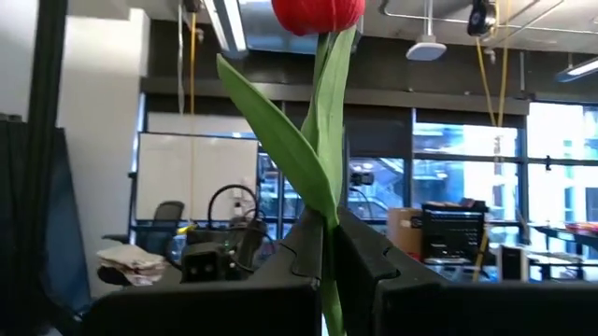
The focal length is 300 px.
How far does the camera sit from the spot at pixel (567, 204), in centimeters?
395.6 cm.
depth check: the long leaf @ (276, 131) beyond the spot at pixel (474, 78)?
No.
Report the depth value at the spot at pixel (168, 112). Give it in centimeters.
332.7 cm.
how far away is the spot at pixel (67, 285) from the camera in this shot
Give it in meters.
2.707 m.
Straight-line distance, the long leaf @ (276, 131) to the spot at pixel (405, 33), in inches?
166.6 in.
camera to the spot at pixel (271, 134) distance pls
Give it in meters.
0.100 m.
